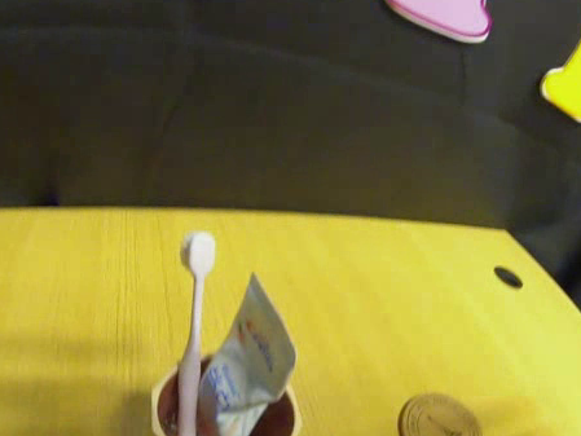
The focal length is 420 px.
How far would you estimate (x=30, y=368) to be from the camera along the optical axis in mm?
248

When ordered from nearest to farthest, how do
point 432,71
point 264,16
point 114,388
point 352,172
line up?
point 114,388
point 264,16
point 432,71
point 352,172

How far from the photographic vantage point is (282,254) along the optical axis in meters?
0.478

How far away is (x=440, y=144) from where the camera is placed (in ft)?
1.729

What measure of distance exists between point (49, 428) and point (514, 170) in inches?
28.20

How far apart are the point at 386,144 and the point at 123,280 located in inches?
14.00

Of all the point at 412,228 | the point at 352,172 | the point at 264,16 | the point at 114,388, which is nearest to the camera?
the point at 114,388

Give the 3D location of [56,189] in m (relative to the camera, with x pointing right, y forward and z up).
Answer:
(-0.261, 0.418, 0.046)

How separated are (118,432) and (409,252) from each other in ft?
1.491

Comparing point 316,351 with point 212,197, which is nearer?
point 316,351

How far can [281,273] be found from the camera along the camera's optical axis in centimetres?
44.6

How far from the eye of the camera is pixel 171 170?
44.5 centimetres

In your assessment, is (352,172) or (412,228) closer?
(352,172)

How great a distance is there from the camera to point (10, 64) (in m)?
0.289

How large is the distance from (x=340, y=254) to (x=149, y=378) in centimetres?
30.2

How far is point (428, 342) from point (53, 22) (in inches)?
19.62

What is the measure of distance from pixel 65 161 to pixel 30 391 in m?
0.276

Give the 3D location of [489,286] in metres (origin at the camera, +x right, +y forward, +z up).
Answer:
(0.303, 0.562, -0.097)

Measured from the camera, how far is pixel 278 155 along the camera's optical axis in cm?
47.2

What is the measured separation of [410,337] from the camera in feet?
1.344

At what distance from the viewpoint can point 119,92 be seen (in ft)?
1.166

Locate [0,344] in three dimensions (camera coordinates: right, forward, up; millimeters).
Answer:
(-230, 257, -110)

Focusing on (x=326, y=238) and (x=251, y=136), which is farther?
(x=326, y=238)
